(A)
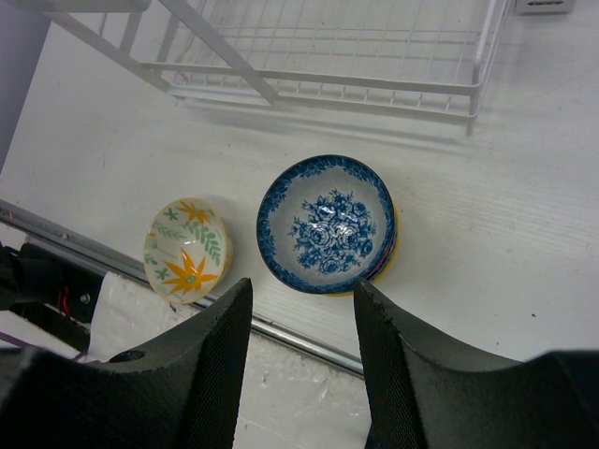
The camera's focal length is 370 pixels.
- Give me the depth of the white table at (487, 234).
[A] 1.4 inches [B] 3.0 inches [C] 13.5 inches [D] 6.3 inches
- C
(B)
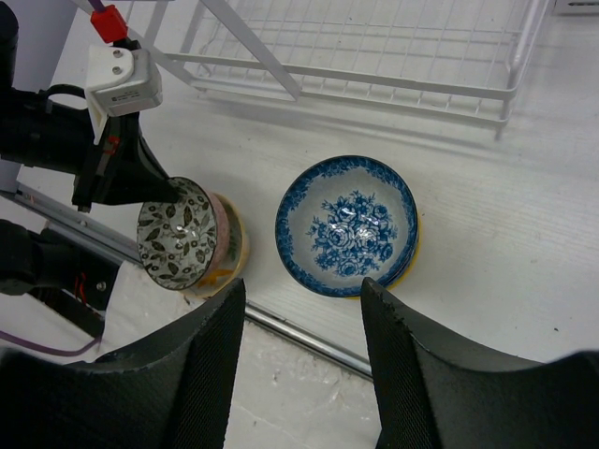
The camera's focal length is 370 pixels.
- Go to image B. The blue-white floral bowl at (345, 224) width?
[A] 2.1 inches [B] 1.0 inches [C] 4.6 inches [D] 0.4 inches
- C
